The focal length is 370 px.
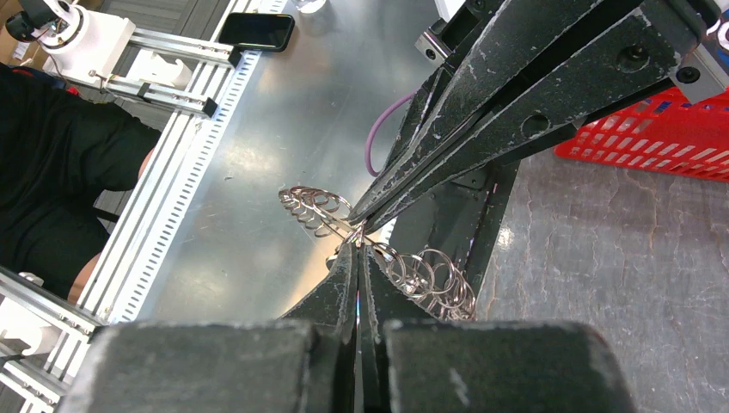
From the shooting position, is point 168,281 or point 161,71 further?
point 161,71

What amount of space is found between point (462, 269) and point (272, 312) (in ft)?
0.94

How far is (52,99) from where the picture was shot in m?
0.82

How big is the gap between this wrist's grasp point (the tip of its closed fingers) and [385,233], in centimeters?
40.6

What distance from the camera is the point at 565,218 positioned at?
0.51 metres

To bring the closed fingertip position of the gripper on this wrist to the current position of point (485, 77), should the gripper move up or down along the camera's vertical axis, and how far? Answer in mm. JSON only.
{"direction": "up", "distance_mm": 62}

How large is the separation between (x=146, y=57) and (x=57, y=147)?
269 millimetres

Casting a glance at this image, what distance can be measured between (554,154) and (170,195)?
633mm

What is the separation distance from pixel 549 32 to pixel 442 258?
0.43 metres

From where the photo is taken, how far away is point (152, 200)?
0.66 metres

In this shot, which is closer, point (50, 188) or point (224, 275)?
point (224, 275)

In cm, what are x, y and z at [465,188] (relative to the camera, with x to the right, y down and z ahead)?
(15.1, -2.7, 54.5)

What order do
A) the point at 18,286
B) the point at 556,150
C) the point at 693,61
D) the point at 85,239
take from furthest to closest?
the point at 85,239 > the point at 18,286 > the point at 556,150 > the point at 693,61

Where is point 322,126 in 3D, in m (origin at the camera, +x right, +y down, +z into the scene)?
(-0.068, -0.136, 0.625)

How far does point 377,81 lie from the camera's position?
0.62m

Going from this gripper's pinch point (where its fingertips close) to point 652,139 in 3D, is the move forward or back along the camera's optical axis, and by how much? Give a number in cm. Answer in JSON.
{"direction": "forward", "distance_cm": 25.5}

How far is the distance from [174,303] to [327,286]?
599mm

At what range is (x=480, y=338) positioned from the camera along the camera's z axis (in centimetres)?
3.3

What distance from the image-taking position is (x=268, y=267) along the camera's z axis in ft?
1.90

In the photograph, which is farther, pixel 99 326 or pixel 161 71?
pixel 161 71

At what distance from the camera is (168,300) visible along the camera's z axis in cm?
60.4

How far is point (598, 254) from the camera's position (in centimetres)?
48.5

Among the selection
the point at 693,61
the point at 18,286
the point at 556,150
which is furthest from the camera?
the point at 18,286

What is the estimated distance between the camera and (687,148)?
0.40m

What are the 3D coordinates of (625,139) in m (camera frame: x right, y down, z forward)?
(0.300, -0.077, 0.419)

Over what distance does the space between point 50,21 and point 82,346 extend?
1.912 feet

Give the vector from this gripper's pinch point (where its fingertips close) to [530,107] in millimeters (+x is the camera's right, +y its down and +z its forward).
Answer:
(58, -51, -26)
